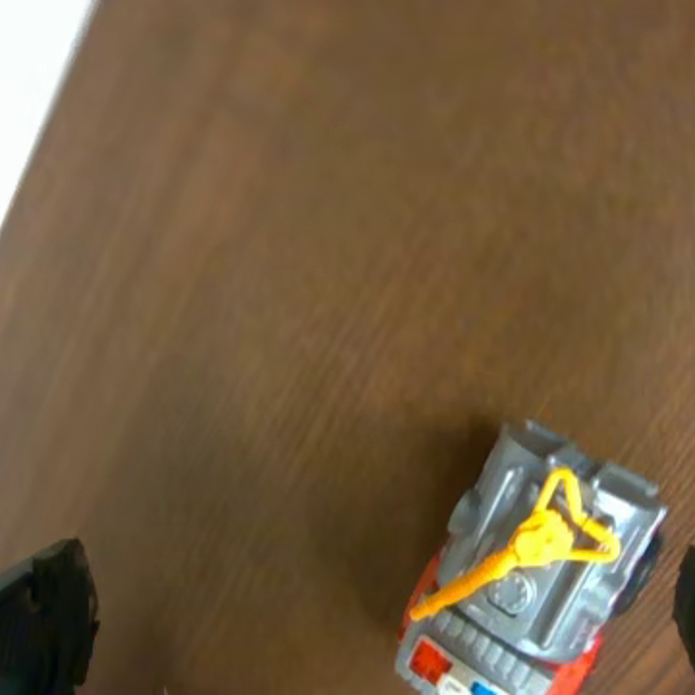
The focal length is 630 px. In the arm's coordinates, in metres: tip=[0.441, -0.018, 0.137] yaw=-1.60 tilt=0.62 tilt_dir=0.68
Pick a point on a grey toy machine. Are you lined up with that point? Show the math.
Grey toy machine: pixel (506, 643)
Where the gripper would land if lowered vertically: (520, 483)
Gap right in the picture ~ -0.004 m
Gap up in the picture ~ -0.044 m
Picture right, in the arm's axes = (cos(yaw), sin(yaw)) = (cos(-1.60), sin(-1.60)) = (-0.029, -1.000)
Picture up, in the arm's axes = (-sin(yaw), cos(yaw)) = (1.000, -0.029)
Move = gap right * picture right + gap up * picture up = -0.004 * (-0.029, -1.000) + (-0.044) * (1.000, -0.029) = (-0.044, 0.005) m
Goal = tip + move = (0.441, -0.018) + (-0.044, 0.005) = (0.397, -0.013) m
Distance to move = sqrt((-0.044)**2 + 0.005**2) = 0.044 m
Lined up (within 0.02 m)? 0.044 >= 0.02, so no
